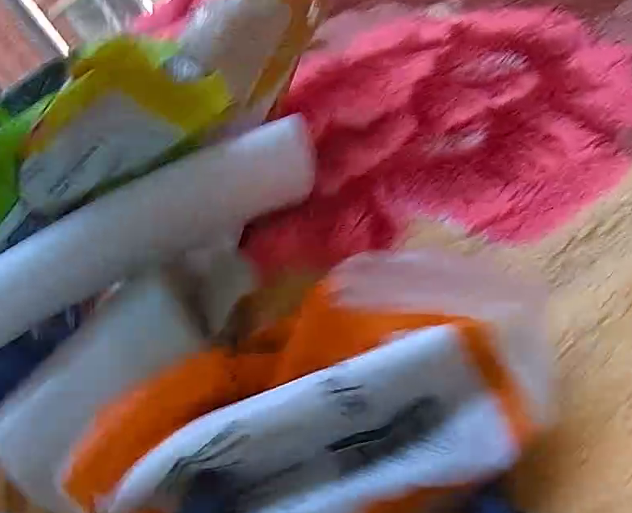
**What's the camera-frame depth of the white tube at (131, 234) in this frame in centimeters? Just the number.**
11.5

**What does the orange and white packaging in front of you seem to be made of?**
Thin, flexible plastic

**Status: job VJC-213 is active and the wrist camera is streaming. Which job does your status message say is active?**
The active job is VJC-213.

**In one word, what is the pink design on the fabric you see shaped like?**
Flower

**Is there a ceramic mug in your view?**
No, there is no ceramic mug in view.

